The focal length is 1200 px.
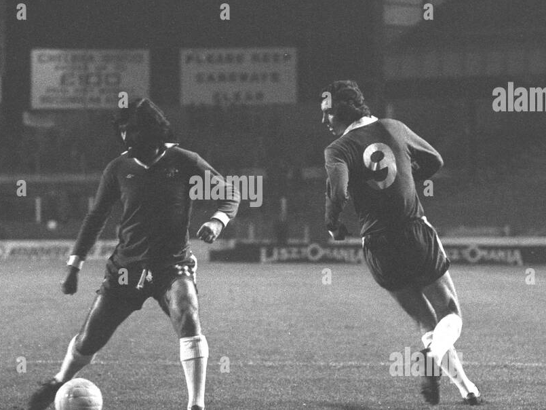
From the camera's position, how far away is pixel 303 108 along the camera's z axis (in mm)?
47200

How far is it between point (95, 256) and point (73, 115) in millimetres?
11178

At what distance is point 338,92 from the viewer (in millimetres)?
8120

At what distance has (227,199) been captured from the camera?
7992 mm

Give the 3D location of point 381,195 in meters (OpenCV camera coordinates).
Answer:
(0.73, -0.07, 8.12)

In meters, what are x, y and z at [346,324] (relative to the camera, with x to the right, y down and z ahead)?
(0.97, 1.58, 15.90)

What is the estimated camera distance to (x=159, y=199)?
782cm

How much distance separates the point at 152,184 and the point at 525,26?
40973 millimetres

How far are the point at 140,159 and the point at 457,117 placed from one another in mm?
40635

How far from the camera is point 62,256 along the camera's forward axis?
3883 centimetres

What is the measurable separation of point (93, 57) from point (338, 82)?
3734 cm

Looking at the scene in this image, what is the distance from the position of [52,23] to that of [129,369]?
36.2 m

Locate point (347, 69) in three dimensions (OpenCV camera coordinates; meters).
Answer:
(2.77, -5.03, 44.68)

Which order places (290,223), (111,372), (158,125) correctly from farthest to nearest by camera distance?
1. (290,223)
2. (111,372)
3. (158,125)

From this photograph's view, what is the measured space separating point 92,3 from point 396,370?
3615 centimetres

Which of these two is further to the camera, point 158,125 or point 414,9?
point 414,9

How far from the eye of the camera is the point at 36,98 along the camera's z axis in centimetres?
4545

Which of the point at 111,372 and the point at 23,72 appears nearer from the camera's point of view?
the point at 111,372

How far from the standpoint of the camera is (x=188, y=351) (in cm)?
777

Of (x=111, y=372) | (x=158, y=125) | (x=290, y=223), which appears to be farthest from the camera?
(x=290, y=223)

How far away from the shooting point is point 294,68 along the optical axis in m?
44.6

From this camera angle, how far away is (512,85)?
153 feet
